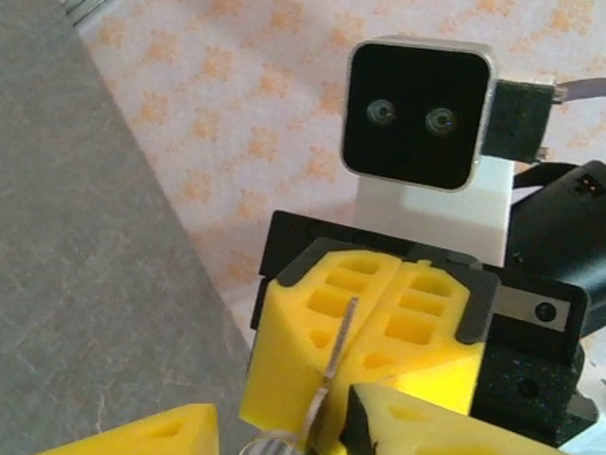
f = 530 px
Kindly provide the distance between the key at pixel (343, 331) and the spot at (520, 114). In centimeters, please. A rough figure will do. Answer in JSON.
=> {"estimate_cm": 9}
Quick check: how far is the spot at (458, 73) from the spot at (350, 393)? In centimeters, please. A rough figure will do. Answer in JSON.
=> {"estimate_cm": 10}
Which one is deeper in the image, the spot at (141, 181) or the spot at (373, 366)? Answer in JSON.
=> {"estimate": "spot at (141, 181)"}
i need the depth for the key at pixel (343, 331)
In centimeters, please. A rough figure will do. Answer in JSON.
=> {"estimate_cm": 11}
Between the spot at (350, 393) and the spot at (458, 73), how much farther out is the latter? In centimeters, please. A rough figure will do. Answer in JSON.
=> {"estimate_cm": 6}
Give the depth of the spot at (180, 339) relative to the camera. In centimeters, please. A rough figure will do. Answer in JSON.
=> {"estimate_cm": 63}
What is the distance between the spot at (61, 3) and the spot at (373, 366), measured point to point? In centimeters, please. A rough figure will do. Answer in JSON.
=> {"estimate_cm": 87}
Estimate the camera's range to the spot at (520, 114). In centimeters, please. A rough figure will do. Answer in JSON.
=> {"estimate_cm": 16}
